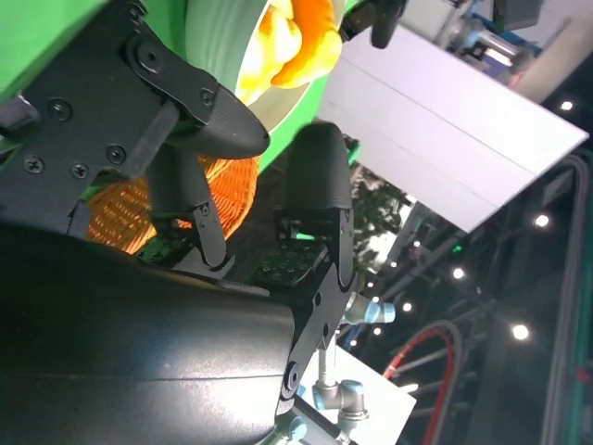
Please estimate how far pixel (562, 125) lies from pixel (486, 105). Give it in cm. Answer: 44.7 centimeters
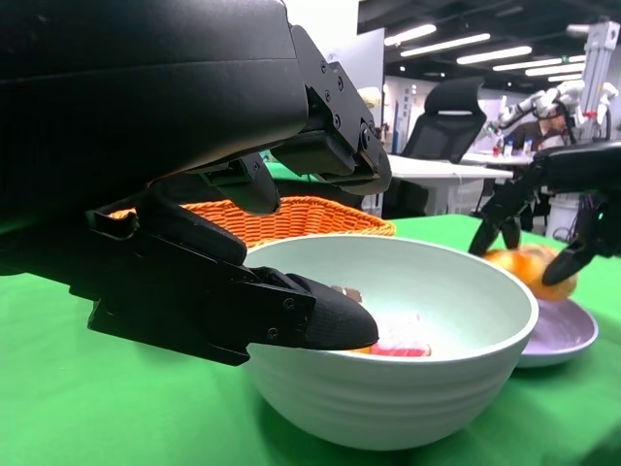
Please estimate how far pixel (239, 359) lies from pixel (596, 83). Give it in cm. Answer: 263.7 centimeters
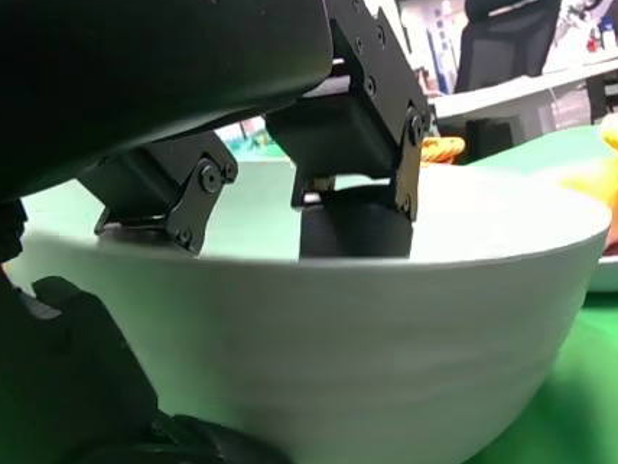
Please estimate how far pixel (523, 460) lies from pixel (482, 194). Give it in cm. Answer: 9.5 centimeters
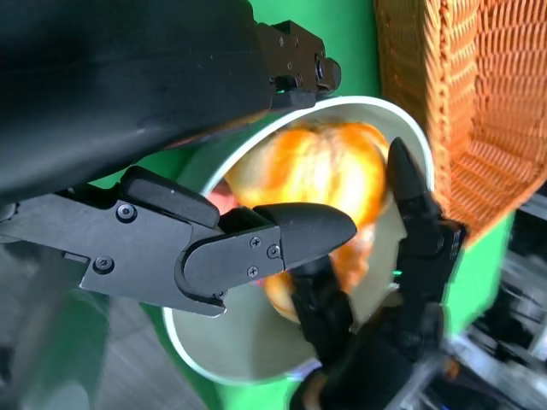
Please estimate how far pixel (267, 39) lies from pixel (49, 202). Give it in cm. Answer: 9.2 centimeters
